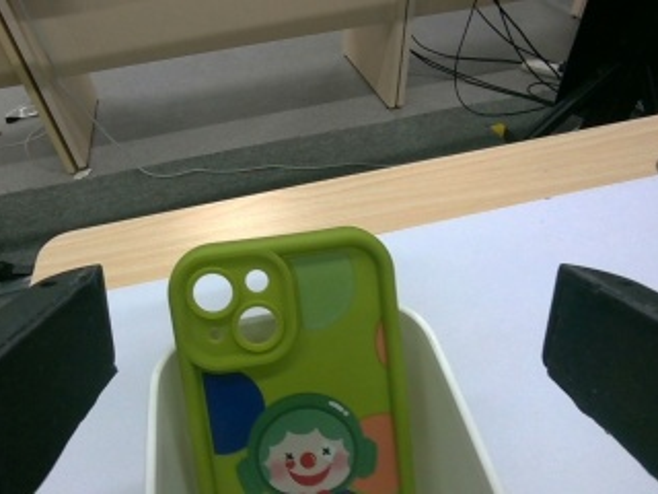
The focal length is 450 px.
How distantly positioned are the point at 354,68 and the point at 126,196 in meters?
1.137

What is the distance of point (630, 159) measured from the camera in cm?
42.1

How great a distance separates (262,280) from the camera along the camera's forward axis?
0.166m

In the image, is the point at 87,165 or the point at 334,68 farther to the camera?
the point at 334,68

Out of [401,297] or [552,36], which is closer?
[401,297]

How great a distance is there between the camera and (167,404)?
5.86 inches

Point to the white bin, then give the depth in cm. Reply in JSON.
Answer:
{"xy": [457, 410], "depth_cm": 13.9}

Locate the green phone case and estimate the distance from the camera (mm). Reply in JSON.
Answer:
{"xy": [299, 361], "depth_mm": 152}

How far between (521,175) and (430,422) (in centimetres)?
31.7

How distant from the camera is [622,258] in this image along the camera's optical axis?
0.320 meters

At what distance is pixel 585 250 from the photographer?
1.065 ft

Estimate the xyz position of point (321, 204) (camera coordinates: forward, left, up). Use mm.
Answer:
(389, 7, 36)

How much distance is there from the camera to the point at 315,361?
153mm

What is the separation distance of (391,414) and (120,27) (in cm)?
145.9

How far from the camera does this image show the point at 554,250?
12.77 inches

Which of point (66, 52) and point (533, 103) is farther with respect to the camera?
point (533, 103)

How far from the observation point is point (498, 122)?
1608mm

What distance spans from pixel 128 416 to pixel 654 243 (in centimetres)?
36.2

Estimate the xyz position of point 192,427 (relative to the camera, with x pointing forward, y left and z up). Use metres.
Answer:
(0.147, 0.047, -0.061)
